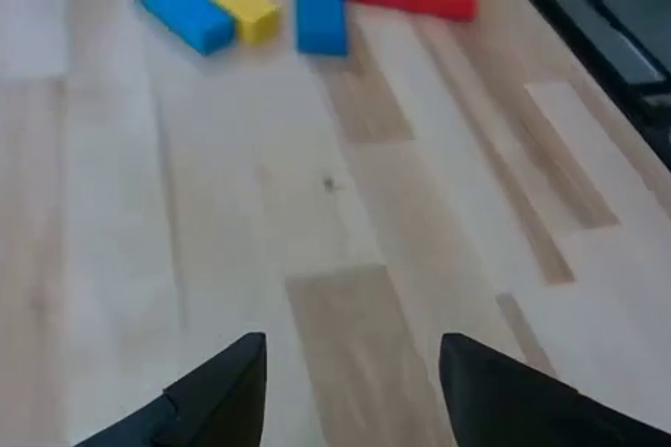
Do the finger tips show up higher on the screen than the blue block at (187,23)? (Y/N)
N.
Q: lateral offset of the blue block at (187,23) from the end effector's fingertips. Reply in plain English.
Roughly 8.2 centimetres left.
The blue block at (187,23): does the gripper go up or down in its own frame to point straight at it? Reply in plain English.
Shift up.
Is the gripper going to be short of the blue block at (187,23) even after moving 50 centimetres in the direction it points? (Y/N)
N.
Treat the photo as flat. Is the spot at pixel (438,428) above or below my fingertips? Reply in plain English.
The spot at pixel (438,428) appears below the fingertips in the photo.
